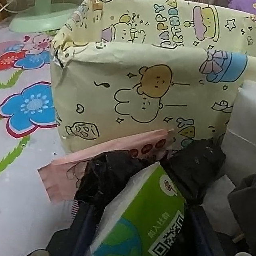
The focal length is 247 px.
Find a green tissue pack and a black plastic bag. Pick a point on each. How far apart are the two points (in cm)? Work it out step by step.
Green tissue pack: pixel (137, 241), depth ≈ 9.1 cm
Black plastic bag: pixel (194, 159), depth ≈ 14.9 cm
Offset in the image plane ≈ 4.5 cm
Depth offset = 14.9 - 9.1 = 5.8 cm
Total distance = √(offset in the image plane² + depth offset²) = √(4.5² + 5.8²) = 7.3 cm
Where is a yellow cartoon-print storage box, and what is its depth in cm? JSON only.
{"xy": [165, 74], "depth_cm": 13.4}
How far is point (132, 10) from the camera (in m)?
0.240
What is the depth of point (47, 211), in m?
0.161
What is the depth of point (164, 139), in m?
0.167
